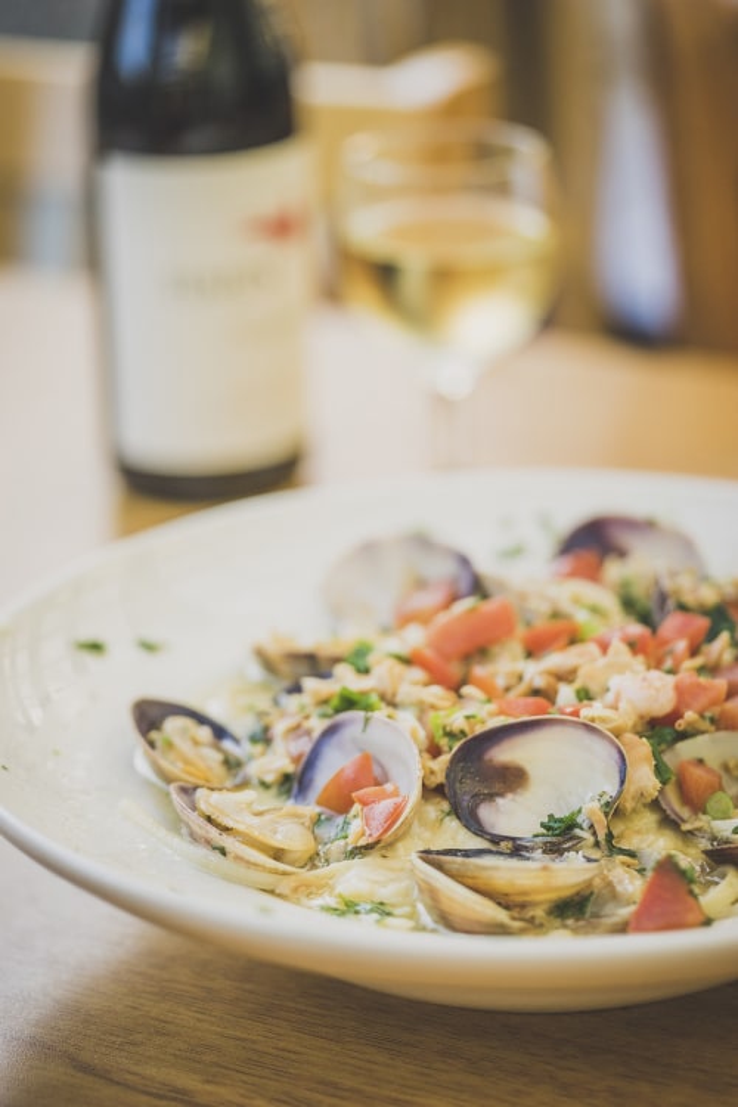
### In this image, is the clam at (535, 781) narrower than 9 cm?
Yes.

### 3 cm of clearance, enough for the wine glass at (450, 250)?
No.

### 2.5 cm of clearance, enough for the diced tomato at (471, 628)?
Yes.

